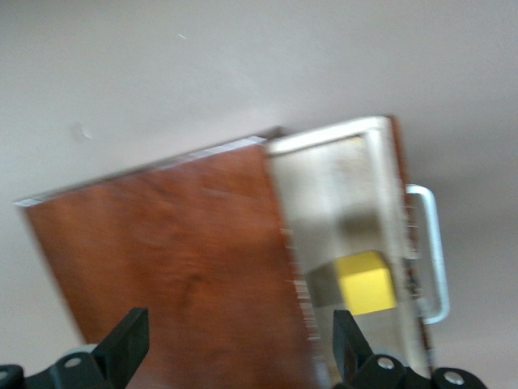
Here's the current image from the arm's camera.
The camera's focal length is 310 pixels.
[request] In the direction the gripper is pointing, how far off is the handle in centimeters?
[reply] 18.2 centimeters.
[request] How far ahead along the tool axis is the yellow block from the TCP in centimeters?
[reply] 17.1 centimeters.
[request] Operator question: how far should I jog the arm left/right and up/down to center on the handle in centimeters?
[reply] Right by 19.1 centimeters and up by 4.6 centimeters.
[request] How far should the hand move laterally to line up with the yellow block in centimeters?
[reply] Right by 12.1 centimeters.
